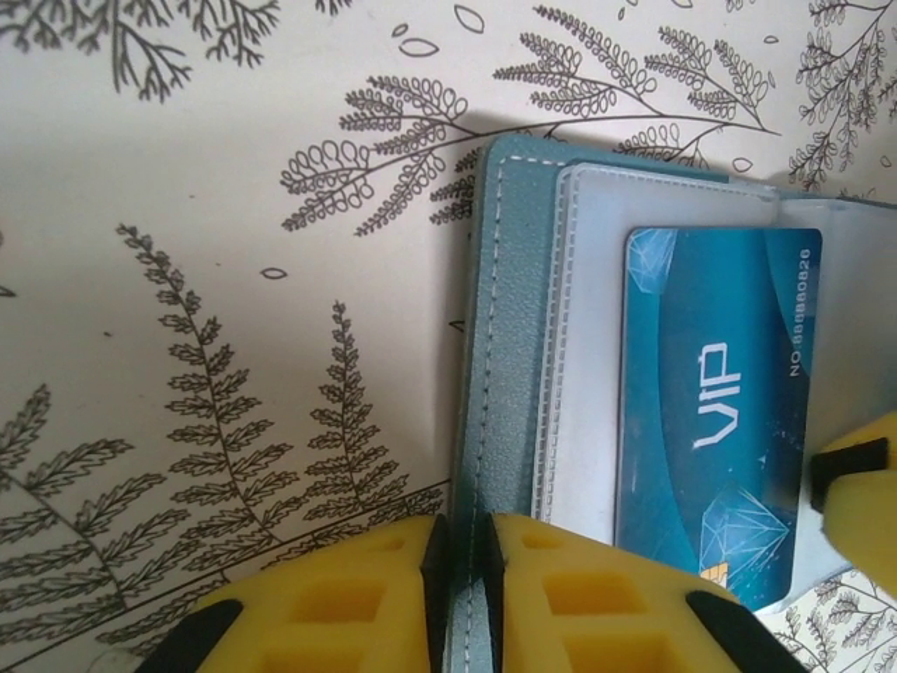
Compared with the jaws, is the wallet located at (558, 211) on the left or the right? right
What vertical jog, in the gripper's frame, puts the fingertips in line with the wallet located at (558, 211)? up by 5.2 centimetres
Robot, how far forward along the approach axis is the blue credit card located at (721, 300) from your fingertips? about 2.8 centimetres
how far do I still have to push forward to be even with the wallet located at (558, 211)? about 1.9 centimetres
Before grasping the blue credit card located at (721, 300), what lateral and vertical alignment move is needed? right by 4.9 centimetres, then up by 3.3 centimetres
